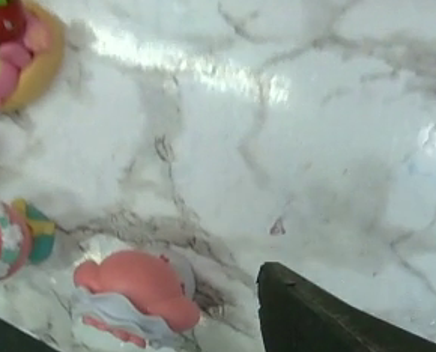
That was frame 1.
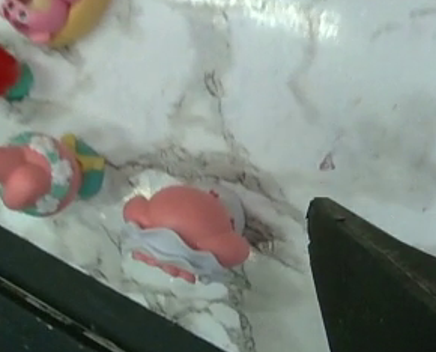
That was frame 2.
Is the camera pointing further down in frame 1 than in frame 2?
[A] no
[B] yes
A

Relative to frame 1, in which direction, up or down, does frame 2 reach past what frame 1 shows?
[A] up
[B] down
B

